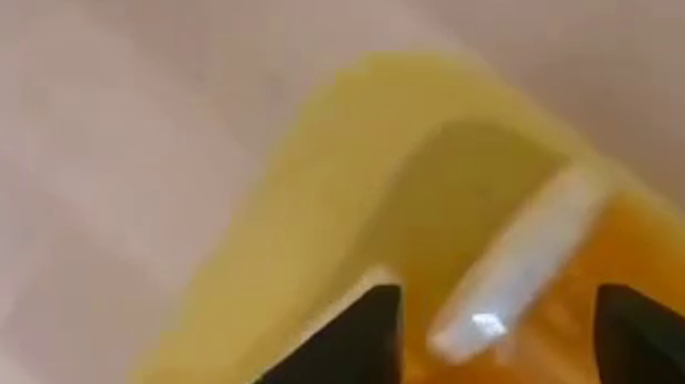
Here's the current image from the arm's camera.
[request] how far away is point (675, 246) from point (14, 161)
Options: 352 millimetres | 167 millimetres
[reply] 167 millimetres
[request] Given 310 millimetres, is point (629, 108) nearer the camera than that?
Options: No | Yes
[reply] Yes
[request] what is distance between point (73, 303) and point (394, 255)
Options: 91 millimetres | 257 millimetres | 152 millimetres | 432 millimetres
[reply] 91 millimetres
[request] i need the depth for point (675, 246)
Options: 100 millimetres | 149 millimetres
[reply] 149 millimetres
